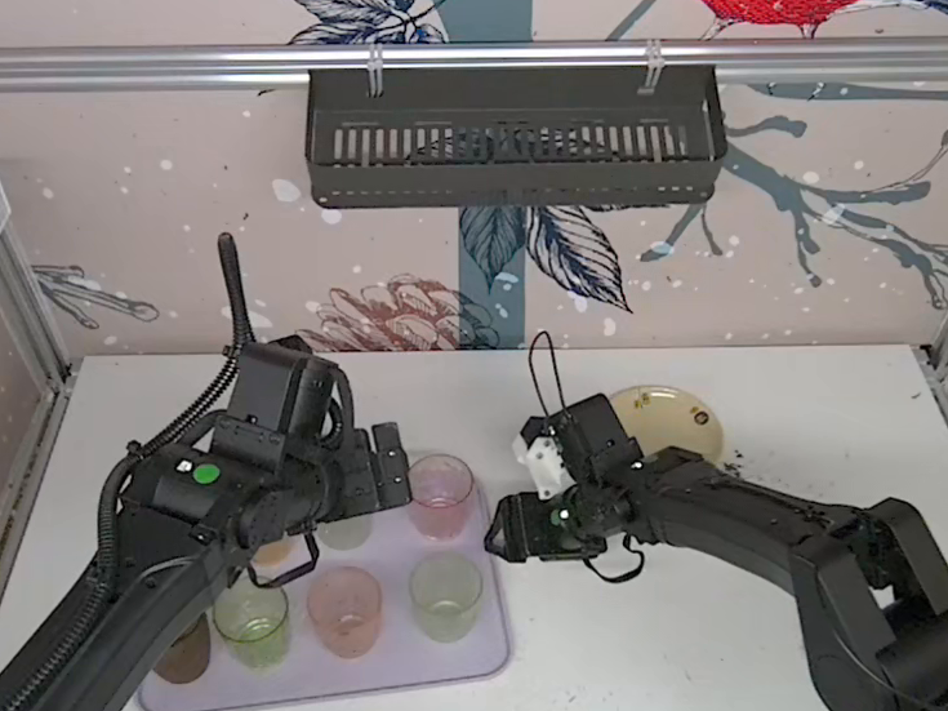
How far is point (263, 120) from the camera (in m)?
1.010
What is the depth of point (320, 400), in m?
0.626
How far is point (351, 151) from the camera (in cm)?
94.3
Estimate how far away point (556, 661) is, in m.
0.947
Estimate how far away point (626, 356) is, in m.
1.223
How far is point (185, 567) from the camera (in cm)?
51.4
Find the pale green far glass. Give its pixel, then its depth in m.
(446, 591), 0.992 m
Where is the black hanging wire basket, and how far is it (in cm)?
(453, 138), 107.4 cm
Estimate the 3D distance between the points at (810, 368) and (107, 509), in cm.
97.1
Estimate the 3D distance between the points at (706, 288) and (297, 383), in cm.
74.0
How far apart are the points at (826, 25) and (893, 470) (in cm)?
51.1
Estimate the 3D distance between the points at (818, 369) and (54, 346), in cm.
100.3
